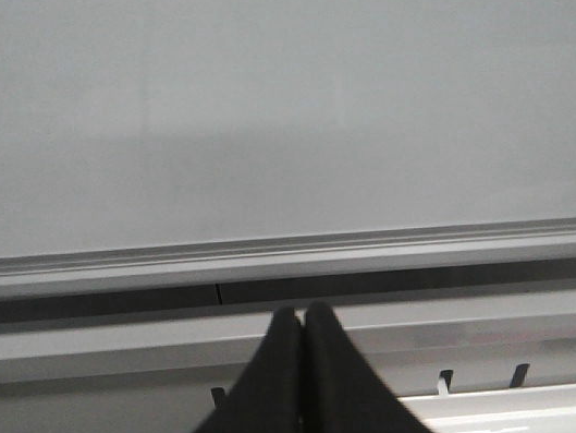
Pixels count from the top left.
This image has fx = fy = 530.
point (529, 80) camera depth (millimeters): 206
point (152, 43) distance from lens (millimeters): 173
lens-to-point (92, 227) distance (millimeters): 216
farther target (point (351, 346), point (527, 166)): point (527, 166)
